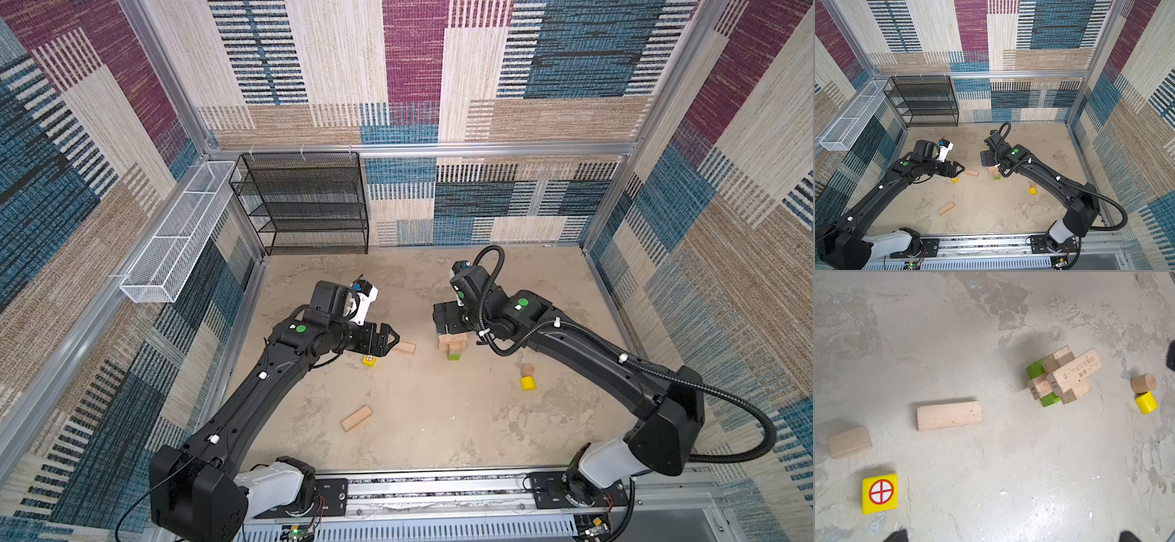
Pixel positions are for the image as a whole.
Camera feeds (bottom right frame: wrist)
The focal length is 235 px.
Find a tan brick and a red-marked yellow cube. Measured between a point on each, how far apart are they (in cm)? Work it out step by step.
Tan brick: at (949, 415), depth: about 27.2 cm
Red-marked yellow cube: at (879, 493), depth: about 22.3 cm
Gap in the image plane: about 8.2 cm
Depth gap = 27.2 - 22.3 = 4.9 cm
Total distance = sqrt(gap in the image plane^2 + depth gap^2) = sqrt(8.2^2 + 4.9^2) = 9.6 cm
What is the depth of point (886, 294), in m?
0.29
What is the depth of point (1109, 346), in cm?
43.8
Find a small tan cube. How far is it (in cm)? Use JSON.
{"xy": [849, 442], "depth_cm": 21.5}
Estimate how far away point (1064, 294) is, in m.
0.42
